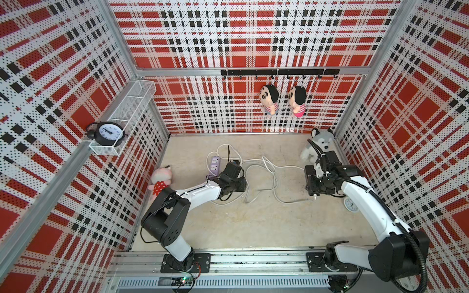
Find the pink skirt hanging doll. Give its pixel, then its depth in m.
(297, 96), 0.949 m
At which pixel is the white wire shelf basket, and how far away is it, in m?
(142, 93), 0.912 m
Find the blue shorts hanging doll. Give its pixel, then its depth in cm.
(269, 94), 92.5 cm
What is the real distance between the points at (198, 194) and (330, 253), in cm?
53.2
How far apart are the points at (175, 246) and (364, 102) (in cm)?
113.9
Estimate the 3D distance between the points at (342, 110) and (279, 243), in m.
0.88
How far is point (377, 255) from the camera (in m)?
0.43
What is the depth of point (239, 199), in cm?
92.9
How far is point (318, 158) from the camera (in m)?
0.69
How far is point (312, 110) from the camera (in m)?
1.15
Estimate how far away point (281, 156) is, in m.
1.13
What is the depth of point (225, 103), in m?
1.10
